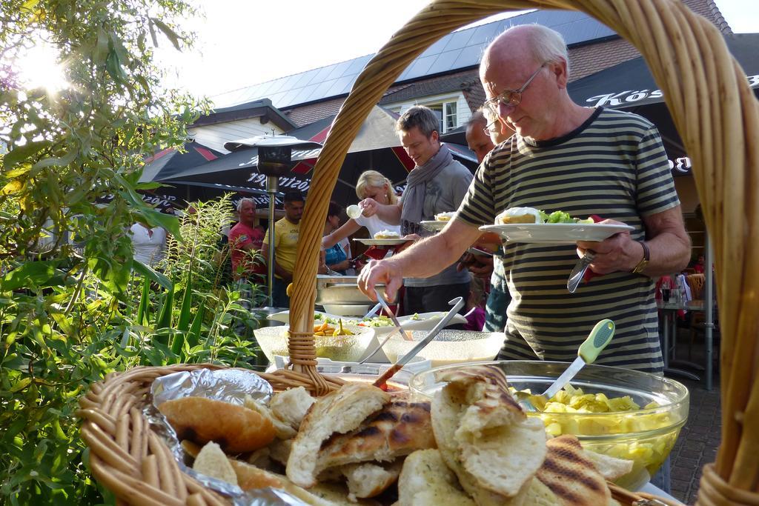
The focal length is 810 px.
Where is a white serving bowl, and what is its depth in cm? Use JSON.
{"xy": [449, 346], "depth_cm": 127.6}
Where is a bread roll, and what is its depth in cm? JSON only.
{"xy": [382, 435], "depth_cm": 72.6}
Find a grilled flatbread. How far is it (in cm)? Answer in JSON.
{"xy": [493, 431], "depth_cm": 67.9}
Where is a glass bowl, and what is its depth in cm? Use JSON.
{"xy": [600, 426], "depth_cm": 78.5}
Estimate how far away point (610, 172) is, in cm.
132.4
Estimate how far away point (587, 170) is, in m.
1.344
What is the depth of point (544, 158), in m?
1.400
